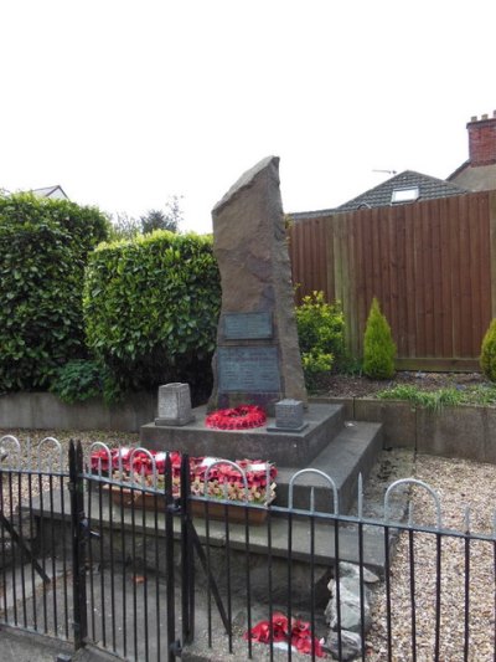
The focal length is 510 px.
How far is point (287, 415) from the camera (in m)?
4.234
